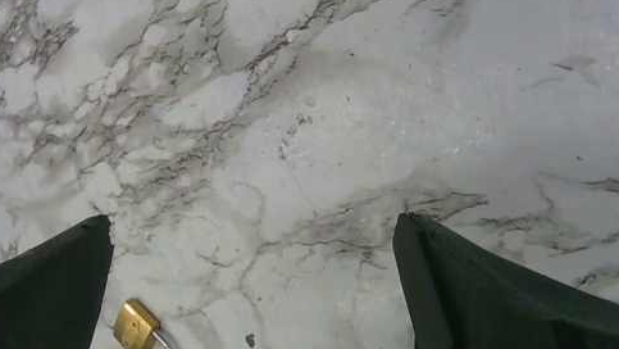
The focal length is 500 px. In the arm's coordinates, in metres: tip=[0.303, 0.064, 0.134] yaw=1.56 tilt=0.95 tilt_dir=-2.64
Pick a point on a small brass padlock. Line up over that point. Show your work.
Small brass padlock: at (136, 330)
Spot straight below the gripper: (404, 180)
Error right in the image ≈ -0.195 m
Error up in the image ≈ -0.119 m
Image right, in the arm's axes = (cos(yaw), sin(yaw)) = (cos(1.56), sin(1.56)) = (0.011, 1.000)
Image up, in the arm's axes = (-sin(yaw), cos(yaw)) = (-1.000, 0.011)
Move = error right · image right + error up · image up = -0.195 · (0.011, 1.000) + (-0.119) · (-1.000, 0.011) = (0.117, -0.196) m
Goal = tip + move = (0.303, 0.064) + (0.117, -0.196) = (0.420, -0.132) m
Length of the move = √(0.117² + (-0.196)²) = 0.228 m
Lined up before moving (within 0.02 m)? 0.228 ≥ 0.02, so no
